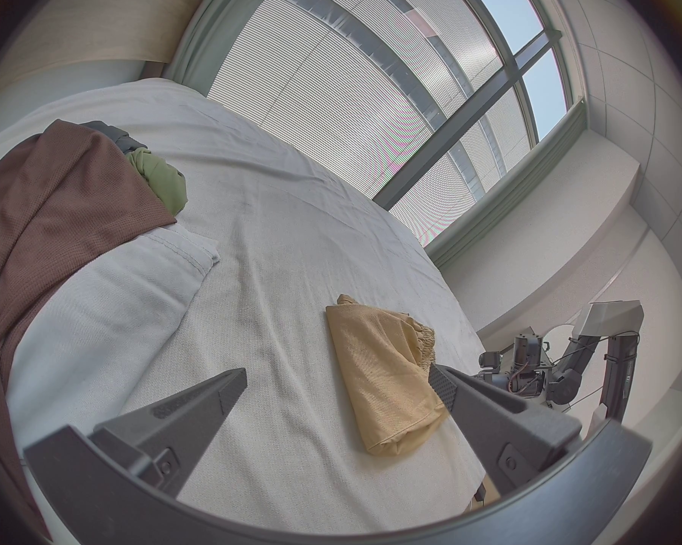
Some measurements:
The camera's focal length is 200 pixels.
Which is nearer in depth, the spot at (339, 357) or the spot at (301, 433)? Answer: I'd say the spot at (301, 433).
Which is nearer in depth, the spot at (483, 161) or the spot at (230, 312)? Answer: I'd say the spot at (230, 312).
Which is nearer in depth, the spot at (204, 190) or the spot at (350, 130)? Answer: I'd say the spot at (204, 190).
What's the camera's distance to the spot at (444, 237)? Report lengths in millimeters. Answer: 1731 millimeters or so.
